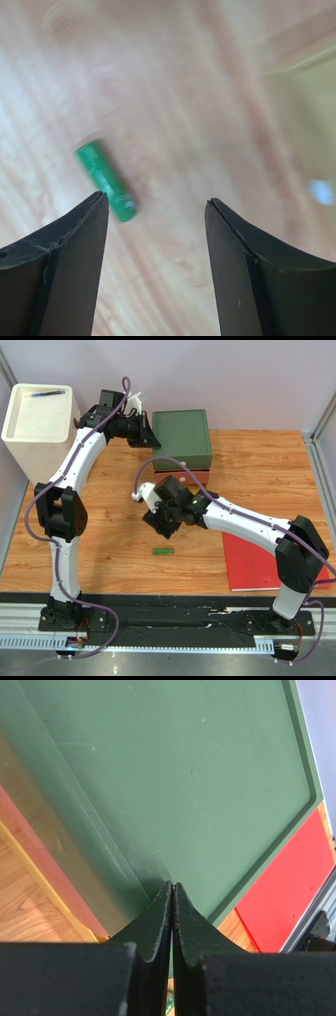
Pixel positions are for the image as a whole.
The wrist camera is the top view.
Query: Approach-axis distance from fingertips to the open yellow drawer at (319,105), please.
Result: ~10.8 centimetres
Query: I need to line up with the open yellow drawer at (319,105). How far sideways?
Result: right: 12.9 centimetres
